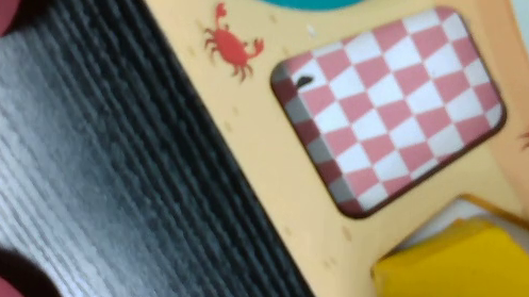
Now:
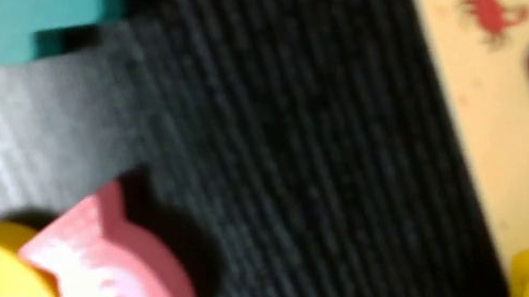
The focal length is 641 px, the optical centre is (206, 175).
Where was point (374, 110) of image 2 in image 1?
[157, 138]
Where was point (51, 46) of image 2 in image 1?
out of view
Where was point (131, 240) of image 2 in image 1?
out of view
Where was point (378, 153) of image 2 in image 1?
[169, 176]
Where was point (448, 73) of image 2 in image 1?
[209, 101]
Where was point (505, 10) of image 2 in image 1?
[243, 44]
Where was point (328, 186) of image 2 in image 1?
[133, 210]
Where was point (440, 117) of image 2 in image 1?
[213, 139]
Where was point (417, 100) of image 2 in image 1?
[191, 126]
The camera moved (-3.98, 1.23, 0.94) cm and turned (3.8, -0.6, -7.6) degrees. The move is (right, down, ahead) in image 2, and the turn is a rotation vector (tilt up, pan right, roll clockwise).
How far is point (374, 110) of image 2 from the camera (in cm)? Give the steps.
Match in image 1: (157, 138)
Lens distortion: small
With the camera's turn undone = (157, 138) rotated by (-3.8, 0.6, 7.6) degrees = (166, 175)
Shift in x = 166 - 374 = -208 px
Pixels from centre = 166 - 206 = -40 px
Depth = (focal length * move right - pixels from centre * move ahead) / shift = (641 * (-3.98) - (-40) * 0.94) / (-208) = (-2551.18 - (-37.6)) / (-208) = -2513.58 / (-208) = 12.1 cm
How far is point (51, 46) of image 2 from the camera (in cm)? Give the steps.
Match in image 1: out of view, so can't triangulate
Depth ≈ 12.8 cm
